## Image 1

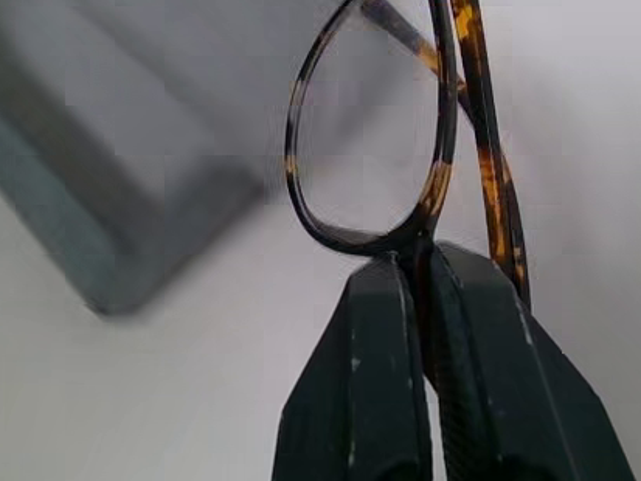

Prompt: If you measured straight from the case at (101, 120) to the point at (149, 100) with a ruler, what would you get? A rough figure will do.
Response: Approximately 18 mm.

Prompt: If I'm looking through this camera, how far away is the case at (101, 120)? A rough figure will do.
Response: Somewhere near 216 mm.

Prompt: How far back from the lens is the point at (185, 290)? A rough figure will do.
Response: Maybe 186 mm.

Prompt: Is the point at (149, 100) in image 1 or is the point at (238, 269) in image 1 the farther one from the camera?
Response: The point at (149, 100) in image 1 lies farther out.

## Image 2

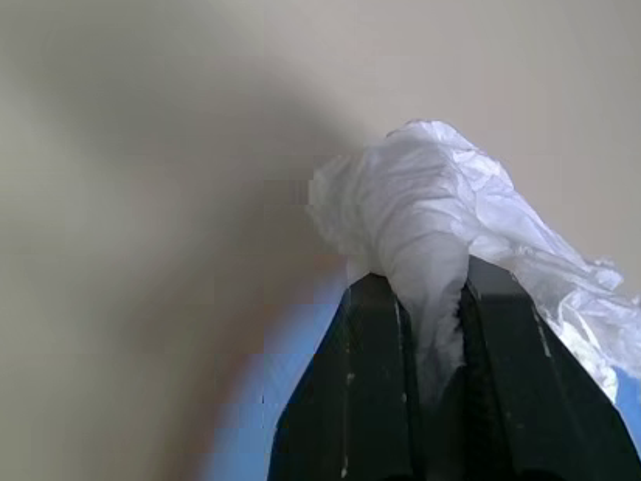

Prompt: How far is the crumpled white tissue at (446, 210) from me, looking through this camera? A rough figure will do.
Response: The depth is 92 mm.

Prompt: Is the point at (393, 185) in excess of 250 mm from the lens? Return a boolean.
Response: False

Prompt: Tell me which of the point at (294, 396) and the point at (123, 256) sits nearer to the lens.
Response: The point at (294, 396) is closer.

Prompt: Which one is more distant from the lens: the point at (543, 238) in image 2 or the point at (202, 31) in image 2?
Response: That's the point at (202, 31) in image 2.

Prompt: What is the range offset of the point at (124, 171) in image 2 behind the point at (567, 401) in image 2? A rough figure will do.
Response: 120 mm farther.

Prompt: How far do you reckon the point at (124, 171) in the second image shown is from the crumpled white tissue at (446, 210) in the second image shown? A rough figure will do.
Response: ~120 mm

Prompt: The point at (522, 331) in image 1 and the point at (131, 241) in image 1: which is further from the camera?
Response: The point at (131, 241) in image 1 is the farther one.

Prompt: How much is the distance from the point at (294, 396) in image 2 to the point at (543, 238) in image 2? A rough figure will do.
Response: The distance is about 78 mm.

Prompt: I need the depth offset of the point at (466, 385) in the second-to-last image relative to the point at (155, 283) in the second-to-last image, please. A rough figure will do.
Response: -124 mm.

